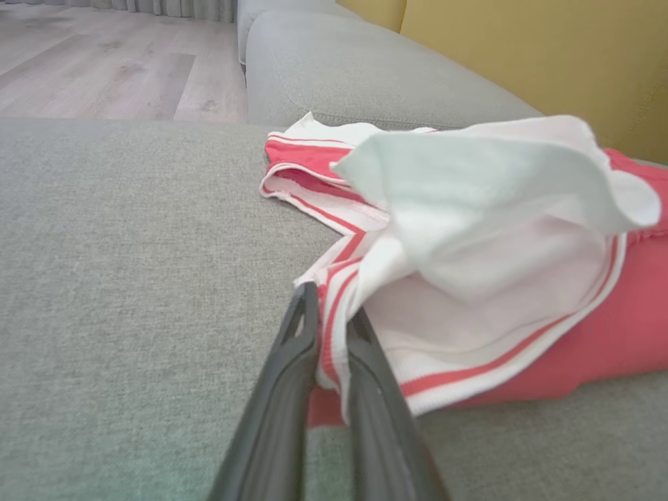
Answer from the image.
The estimated depth of the point at (x=566, y=25) from the camera is 0.696 meters.
The range from the camera to the point at (x=289, y=361) is 0.072 meters.
Given the point at (x=133, y=296) and the point at (x=188, y=82), the farther one from the lens is the point at (x=188, y=82).
The point at (x=192, y=37) lies at roughly 2.279 meters from the camera.
The distance from the camera to the point at (x=62, y=44) is 1.735 meters.
The distance between the lens and the point at (x=650, y=245) is 0.209 meters.
The 3D distance between the point at (x=192, y=37) and the point at (x=62, y=44) comes to 0.807 meters.
